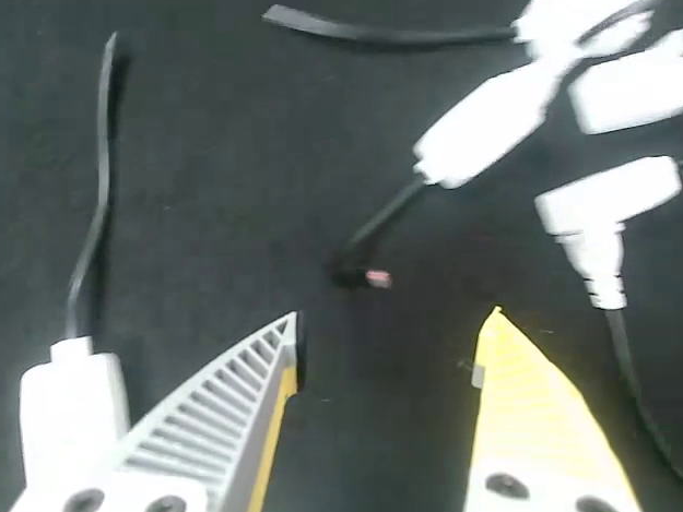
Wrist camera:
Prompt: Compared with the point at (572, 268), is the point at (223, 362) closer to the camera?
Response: Yes

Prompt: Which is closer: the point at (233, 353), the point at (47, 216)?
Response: The point at (233, 353)

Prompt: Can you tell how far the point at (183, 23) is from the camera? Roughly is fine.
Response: 0.23 metres

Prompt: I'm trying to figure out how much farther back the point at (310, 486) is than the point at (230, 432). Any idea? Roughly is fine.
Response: 0.11 metres

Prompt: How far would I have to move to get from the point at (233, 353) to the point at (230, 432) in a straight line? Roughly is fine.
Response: 0.02 metres

